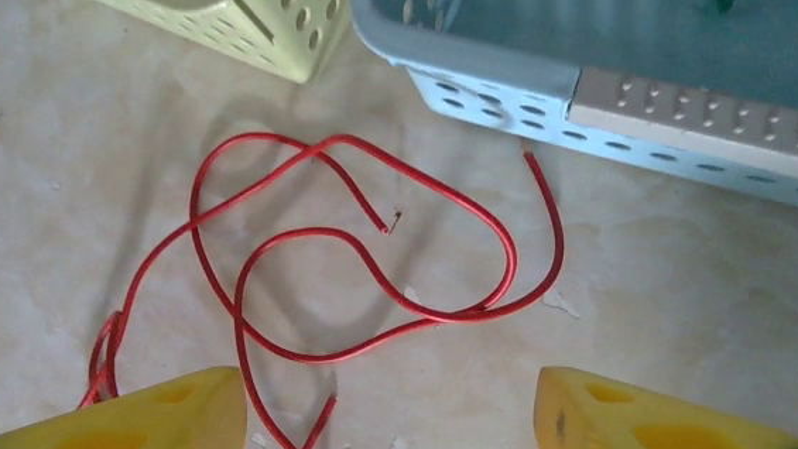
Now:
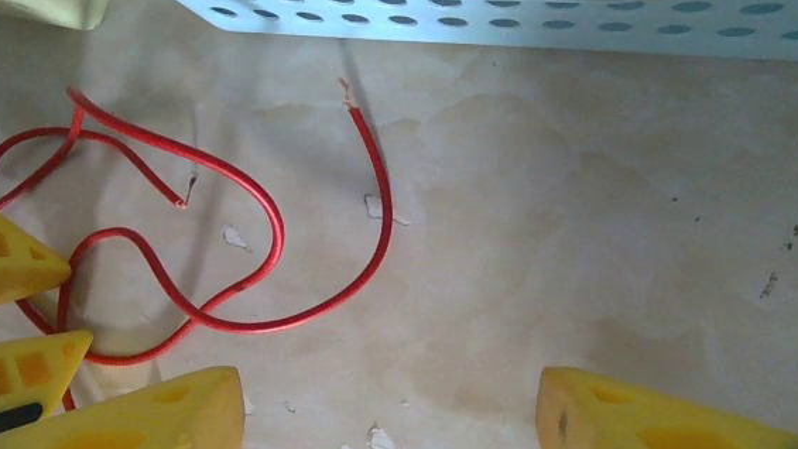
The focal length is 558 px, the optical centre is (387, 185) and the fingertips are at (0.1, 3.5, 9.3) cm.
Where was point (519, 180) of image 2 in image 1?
[687, 299]
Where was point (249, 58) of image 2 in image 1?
[450, 140]
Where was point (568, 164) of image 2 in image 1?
[736, 295]
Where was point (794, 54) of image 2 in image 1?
out of view
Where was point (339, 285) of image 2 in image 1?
[506, 359]
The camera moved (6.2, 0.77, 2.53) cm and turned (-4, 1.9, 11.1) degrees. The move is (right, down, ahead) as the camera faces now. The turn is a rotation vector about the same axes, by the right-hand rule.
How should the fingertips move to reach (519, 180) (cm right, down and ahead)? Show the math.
Same point in image 1: (687, 299)
Lens distortion: small
Corrected for the turn = (687, 299) rotated by (4, -1.9, -11.1) degrees = (673, 201)
Disparity in x = 673 - 519 = 154 px
Pixels from centre = 673 - 387 = 286 px
Depth = (focal length * move right - pixels from centre * move ahead) / disparity = (558 * 6.2 - 286 * 2.53) / 154 = (3459.6 - 723.58) / 154 = 2736.02 / 154 = 17.8 cm
Right of the camera = (x - centre x) * depth / focal length = (519 - 387) * 17.8 / 558 = 4.2 cm
Down from the camera = (y - centre y) * depth / focal length = (180 - 185) * 17.8 / 558 = -0.2 cm
From the fingertips = (right, down, depth) - fingertips = (4.2, -0.2, 17.8) - (0.1, 3.5, 9.3) = (4.1, -3.7, 8.5) cm
Would the fingertips close on that exact spot? no
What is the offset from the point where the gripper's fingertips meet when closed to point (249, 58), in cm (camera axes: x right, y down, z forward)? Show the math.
Same point in image 1: (450, 140)
Lens distortion: small
Corrected for the turn = (450, 140) rotated by (4, -1.9, -11.1) degrees = (418, 91)
Disparity in x = 418 - 249 = 169 px
Pixels from centre = 418 - 387 = 31 px
Depth = (focal length * move right - pixels from centre * move ahead) / disparity = (558 * 6.2 - 31 * 2.53) / 169 = (3459.6 - 78.43) / 169 = 3381.17 / 169 = 20.0 cm
Right of the camera = (x - centre x) * depth / focal length = (249 - 387) * 20.0 / 558 = -4.9 cm
Down from the camera = (y - centre y) * depth / focal length = (58 - 185) * 20.0 / 558 = -4.6 cm
From the fingertips = (right, down, depth) - fingertips = (-4.9, -4.6, 20.0) - (0.1, 3.5, 9.3) = (-5.0, -8.1, 10.7) cm
Would the fingertips close on that exact spot? no
